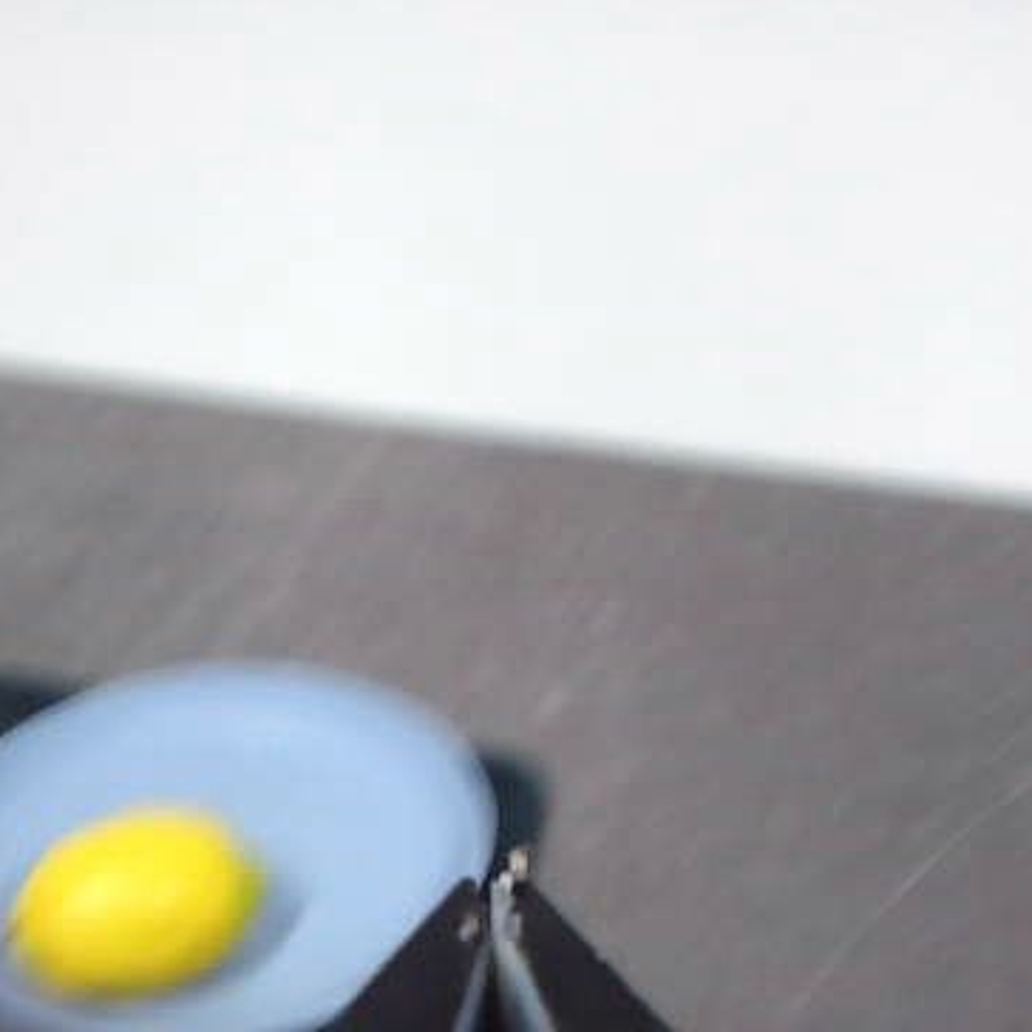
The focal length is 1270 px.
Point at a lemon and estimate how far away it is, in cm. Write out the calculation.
Pixel: (140, 897)
Edges: (15, 901), (256, 901)
Apparent size = 256 − 15 = 241 px
Physical size ≈ 7.4 cm
Distance from the camera = focal length × physical size ÷ apparent size = 1270 × 7.4 ÷ 241 = 39.0 cm
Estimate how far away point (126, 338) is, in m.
0.829
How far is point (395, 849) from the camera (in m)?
0.487
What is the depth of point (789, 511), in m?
0.766
